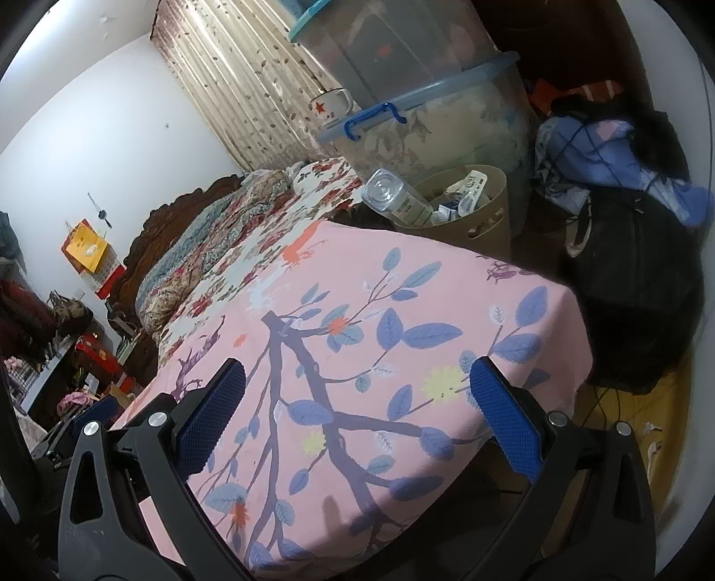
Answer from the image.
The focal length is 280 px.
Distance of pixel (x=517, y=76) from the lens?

Depth: 56.5 centimeters.

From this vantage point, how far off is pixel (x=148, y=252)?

189.5 centimeters, roughly.

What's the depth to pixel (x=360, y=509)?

It's roughly 14.5 centimeters from the lens.

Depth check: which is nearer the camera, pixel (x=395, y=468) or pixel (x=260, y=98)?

Pixel (x=395, y=468), I think.

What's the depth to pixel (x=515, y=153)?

Its depth is about 49.2 centimeters.

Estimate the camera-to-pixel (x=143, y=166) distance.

177.4 centimeters, roughly.

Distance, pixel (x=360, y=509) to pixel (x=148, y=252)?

The distance is about 258.2 centimeters.

